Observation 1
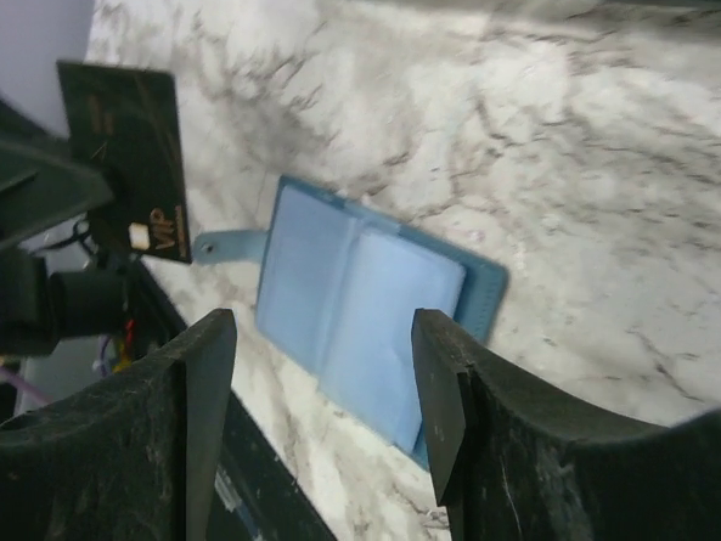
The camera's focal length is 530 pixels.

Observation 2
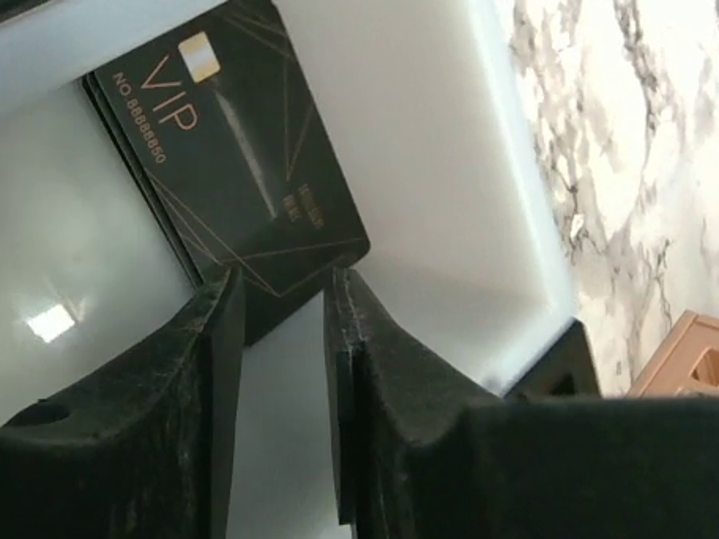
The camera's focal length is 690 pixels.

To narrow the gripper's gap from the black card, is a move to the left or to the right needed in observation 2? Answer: left
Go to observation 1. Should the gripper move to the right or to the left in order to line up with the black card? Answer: left
